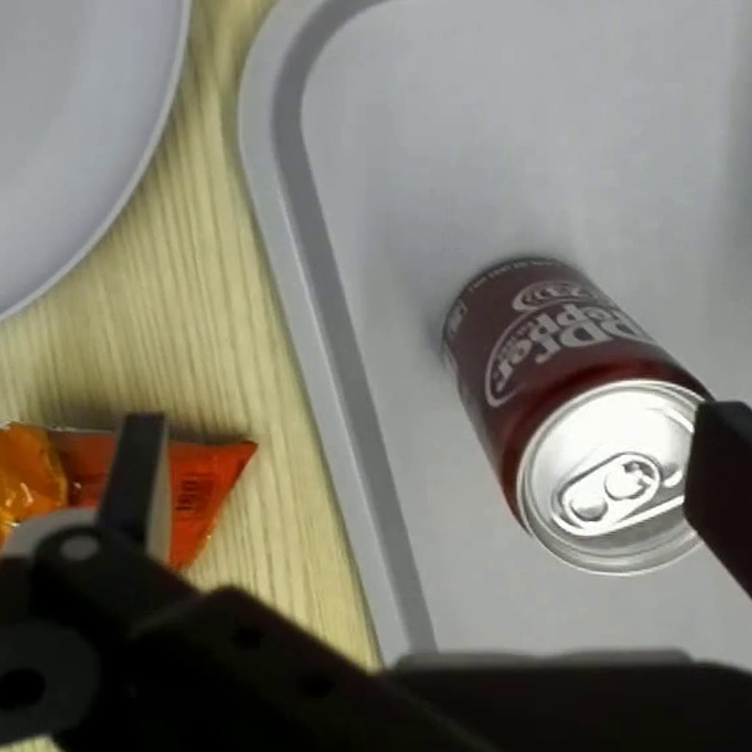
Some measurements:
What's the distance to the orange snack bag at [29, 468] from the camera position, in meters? The orange snack bag at [29, 468] sits about 0.304 meters away.
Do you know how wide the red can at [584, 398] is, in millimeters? Around 52 millimeters across.
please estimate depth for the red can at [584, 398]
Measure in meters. Maybe 0.230 meters.
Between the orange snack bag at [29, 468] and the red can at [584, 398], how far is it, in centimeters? 16.8 centimeters or so.
